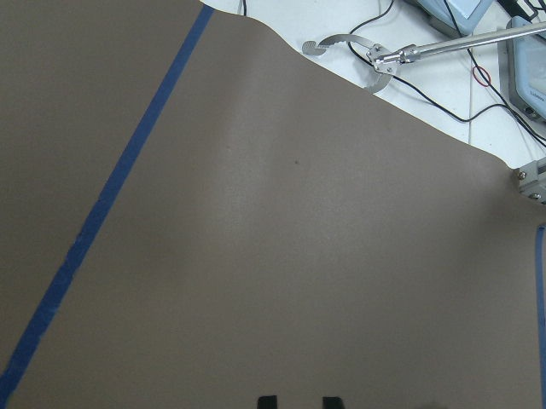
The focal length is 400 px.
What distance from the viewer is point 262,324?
10.72 inches

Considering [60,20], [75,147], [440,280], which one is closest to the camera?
[75,147]

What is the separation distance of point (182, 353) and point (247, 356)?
0.043 meters

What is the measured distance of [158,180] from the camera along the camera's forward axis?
0.923 ft

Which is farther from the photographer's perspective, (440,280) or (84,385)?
(440,280)

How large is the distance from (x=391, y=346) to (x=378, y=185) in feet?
0.454

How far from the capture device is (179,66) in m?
0.324

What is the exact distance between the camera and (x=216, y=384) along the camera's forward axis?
247mm

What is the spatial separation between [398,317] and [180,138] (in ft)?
0.725

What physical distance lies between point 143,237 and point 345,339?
0.162 m

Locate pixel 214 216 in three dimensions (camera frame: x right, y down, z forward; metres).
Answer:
(-0.043, 0.007, 0.287)

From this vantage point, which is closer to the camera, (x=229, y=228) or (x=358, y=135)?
(x=229, y=228)

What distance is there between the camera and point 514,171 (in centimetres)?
43.5

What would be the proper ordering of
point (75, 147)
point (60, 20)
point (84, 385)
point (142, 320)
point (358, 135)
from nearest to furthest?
point (84, 385)
point (142, 320)
point (75, 147)
point (60, 20)
point (358, 135)

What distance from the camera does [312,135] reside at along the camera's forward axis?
1.151 feet

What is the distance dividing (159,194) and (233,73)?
13.2 cm

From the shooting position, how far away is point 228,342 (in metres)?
0.259

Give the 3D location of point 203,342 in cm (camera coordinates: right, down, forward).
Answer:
(-4.5, 8.7, 25.4)

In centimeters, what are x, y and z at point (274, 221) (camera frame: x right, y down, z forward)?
(0.1, 1.2, 30.5)

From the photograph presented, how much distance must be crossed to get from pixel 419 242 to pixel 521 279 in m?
0.123

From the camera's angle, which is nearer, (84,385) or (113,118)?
(84,385)

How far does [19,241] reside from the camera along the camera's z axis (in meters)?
0.235

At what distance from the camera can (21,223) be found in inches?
9.40
